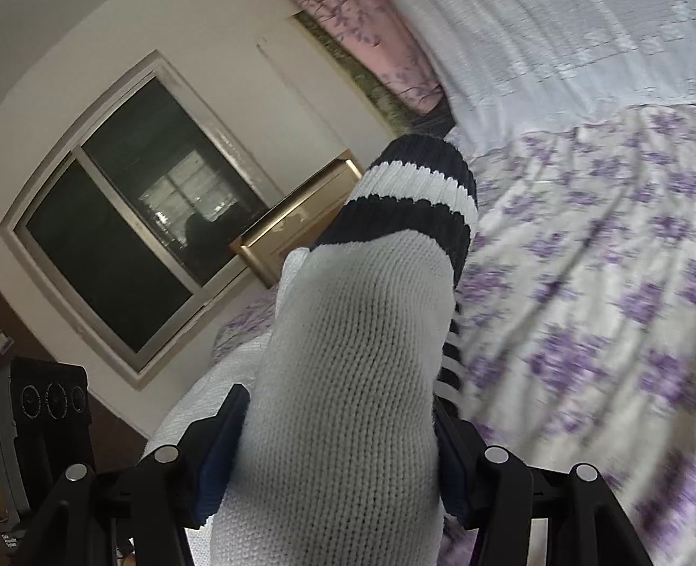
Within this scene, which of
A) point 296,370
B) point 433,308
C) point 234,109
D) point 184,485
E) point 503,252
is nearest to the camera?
point 184,485

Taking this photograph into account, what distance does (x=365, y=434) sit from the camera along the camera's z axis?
0.249 ft

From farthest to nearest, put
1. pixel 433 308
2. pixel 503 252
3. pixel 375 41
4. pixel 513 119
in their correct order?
pixel 375 41 → pixel 513 119 → pixel 503 252 → pixel 433 308

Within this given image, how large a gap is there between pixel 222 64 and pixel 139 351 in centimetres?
146.2

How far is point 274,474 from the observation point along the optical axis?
0.231 feet

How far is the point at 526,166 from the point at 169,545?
0.62m

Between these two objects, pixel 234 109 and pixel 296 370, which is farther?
pixel 234 109

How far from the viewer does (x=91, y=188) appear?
3.826 ft

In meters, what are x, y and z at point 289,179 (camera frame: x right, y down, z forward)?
(-0.252, -0.460, 1.385)

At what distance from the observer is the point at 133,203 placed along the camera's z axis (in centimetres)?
126.5

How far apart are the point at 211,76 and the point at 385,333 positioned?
1522 mm

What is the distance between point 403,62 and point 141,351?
1.80 metres

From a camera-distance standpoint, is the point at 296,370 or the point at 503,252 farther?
the point at 503,252

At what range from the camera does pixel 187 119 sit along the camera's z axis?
122.3cm

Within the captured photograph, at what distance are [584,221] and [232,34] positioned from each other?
1.51 m

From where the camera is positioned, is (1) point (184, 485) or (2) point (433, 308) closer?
(1) point (184, 485)

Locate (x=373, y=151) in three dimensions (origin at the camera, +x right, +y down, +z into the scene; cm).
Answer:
(12.1, -60.3, 142.1)

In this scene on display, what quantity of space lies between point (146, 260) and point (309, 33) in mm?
1305

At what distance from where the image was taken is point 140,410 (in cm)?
141.3

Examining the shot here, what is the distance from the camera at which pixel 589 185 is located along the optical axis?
35.0 centimetres

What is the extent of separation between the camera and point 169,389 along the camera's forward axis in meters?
1.47

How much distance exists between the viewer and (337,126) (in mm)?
1343

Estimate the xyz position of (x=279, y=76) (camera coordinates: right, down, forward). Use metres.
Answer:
(-0.287, -0.909, 1.206)
